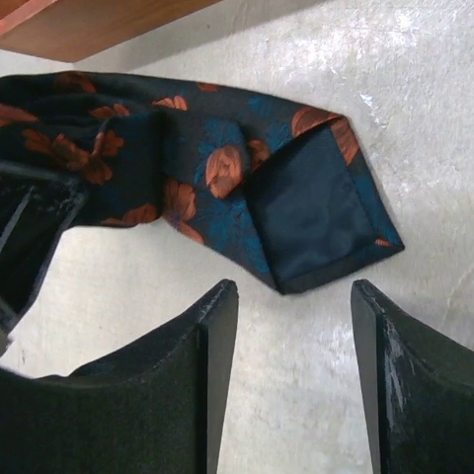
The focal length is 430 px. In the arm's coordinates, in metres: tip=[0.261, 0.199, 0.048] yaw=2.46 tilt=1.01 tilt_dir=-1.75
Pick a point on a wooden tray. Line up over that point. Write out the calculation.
Wooden tray: at (61, 30)
Where the gripper would land: (339, 278)
Error right in the image ≈ -0.138 m
Error up in the image ≈ 0.120 m
Image right, in the arm's axes = (cos(yaw), sin(yaw)) = (cos(2.46), sin(2.46)) = (-0.777, 0.630)
Image up, in the arm's axes = (-sin(yaw), cos(yaw)) = (-0.630, -0.777)
Move = error right * image right + error up * image up = -0.138 * (-0.777, 0.630) + 0.120 * (-0.630, -0.777) = (0.032, -0.180) m
Target = tip + move = (0.261, 0.199) + (0.032, -0.180) = (0.293, 0.019) m
Distance to move = sqrt(0.032^2 + (-0.180)^2) = 0.183 m
Already lined up (within 0.02 m)? 0.183 >= 0.02, so no
